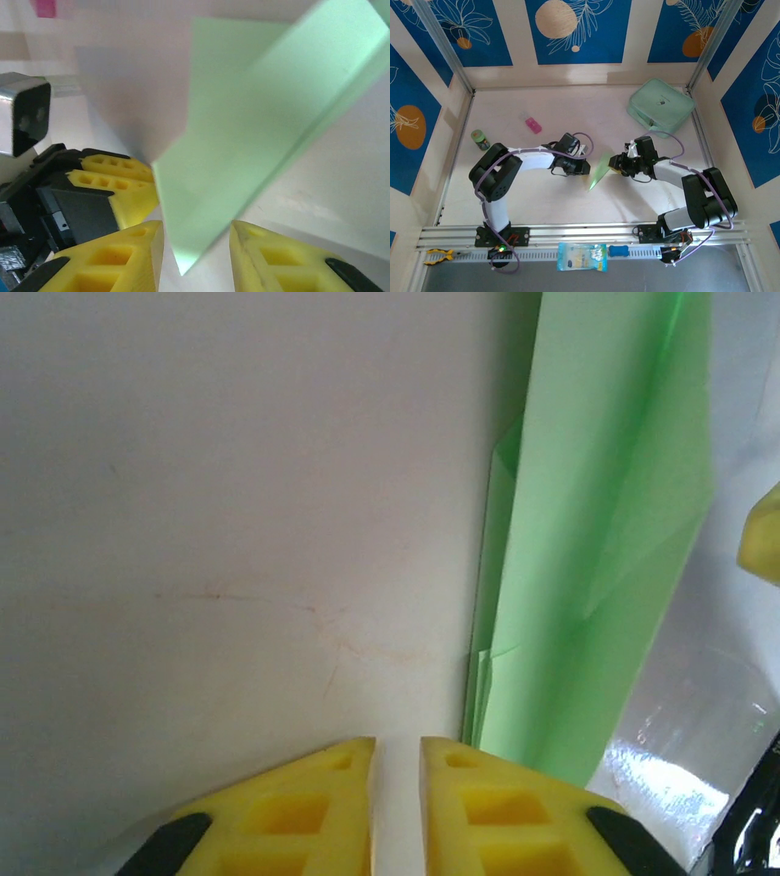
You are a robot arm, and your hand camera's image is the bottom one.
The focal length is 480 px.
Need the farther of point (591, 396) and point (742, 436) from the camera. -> Point (742, 436)
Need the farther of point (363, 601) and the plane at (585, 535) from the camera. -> The plane at (585, 535)
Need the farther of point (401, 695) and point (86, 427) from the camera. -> Point (401, 695)
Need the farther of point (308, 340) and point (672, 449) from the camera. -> Point (672, 449)
